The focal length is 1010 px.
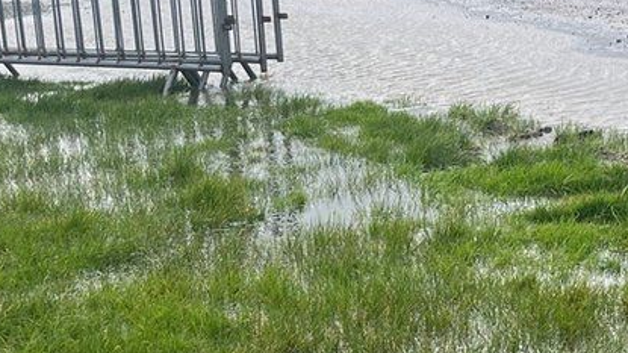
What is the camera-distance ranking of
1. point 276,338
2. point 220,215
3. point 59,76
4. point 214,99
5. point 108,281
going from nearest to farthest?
point 276,338 < point 108,281 < point 220,215 < point 214,99 < point 59,76

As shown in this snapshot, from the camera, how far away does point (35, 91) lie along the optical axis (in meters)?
9.24

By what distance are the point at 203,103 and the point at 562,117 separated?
9.52 feet

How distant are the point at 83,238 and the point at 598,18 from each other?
8.29 meters

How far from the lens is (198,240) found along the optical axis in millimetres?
5277

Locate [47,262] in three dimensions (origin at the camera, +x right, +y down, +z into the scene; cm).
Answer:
(-124, 40, 496)

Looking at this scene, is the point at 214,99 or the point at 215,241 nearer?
the point at 215,241

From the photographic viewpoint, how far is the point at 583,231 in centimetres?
500

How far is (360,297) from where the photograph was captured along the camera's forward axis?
437 centimetres

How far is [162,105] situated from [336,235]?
348cm

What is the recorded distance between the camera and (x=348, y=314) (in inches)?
167

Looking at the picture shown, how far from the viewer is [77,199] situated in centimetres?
596

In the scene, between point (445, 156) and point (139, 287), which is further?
point (445, 156)

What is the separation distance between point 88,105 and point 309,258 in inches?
157

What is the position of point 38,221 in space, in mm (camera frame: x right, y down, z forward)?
(-1432, 234, 5523)

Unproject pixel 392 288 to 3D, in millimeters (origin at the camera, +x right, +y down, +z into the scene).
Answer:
(347, 489, 4436)

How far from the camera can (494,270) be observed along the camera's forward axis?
4631 mm

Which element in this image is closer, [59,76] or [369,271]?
[369,271]

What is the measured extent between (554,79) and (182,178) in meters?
3.95

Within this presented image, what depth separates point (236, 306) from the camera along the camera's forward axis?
439cm

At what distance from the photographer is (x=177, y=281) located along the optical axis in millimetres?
4648

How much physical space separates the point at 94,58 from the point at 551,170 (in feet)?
16.2

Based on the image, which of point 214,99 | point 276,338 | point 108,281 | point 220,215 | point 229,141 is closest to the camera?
point 276,338
